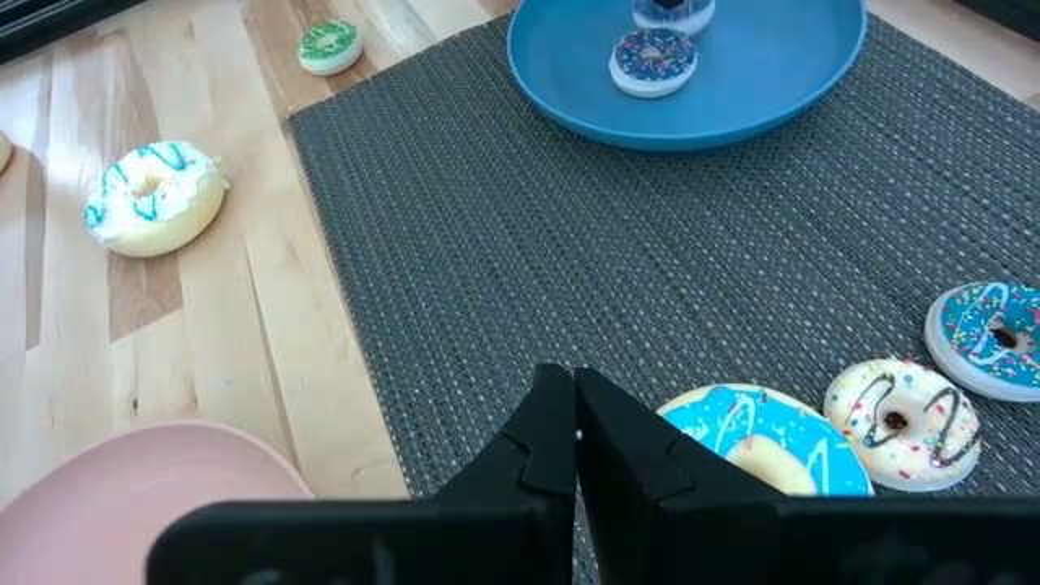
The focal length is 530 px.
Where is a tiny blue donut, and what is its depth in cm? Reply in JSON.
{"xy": [983, 317], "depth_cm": 21.0}
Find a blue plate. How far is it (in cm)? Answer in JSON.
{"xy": [777, 46], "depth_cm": 31.7}
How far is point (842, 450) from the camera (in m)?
0.186
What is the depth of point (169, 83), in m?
0.438
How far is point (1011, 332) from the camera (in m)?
0.207
